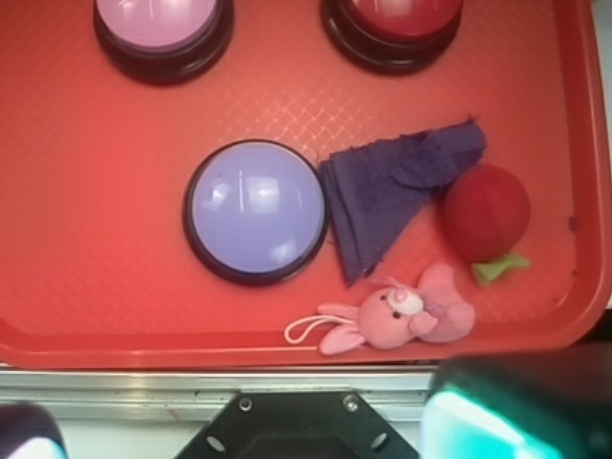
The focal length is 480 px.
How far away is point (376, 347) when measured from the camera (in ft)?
0.896

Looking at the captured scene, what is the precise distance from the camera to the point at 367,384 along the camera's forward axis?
0.285 m

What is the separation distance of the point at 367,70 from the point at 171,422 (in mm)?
250

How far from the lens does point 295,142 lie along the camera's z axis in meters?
0.301

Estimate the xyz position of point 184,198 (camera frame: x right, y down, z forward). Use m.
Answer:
(-0.073, -0.019, 0.284)

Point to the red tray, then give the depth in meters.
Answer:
(74, 285), 0.276 meters

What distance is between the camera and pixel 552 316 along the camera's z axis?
12.20 inches

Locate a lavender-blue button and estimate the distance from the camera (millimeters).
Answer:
[256,208], 264 millimeters

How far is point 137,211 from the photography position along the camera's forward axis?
28.5 cm

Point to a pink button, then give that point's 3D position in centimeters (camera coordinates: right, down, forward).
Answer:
(163, 2), at (-7.9, -12.8, 26.5)

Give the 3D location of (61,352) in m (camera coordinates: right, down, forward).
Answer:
(-0.142, 0.072, 0.260)

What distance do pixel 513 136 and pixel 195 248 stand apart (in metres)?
0.214

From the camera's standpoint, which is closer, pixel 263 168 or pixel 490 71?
pixel 263 168

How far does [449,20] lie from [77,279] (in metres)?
0.270

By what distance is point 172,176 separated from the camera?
29.0cm

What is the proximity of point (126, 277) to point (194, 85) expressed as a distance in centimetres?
12.7

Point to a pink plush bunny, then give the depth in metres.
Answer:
[400, 318], 0.264 metres

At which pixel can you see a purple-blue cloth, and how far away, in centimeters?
(393, 184), 29.1 centimeters

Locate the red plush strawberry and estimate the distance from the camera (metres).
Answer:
[485, 214], 0.270 metres

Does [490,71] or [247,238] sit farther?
[490,71]

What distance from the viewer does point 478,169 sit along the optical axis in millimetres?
280

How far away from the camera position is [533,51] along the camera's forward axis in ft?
1.075
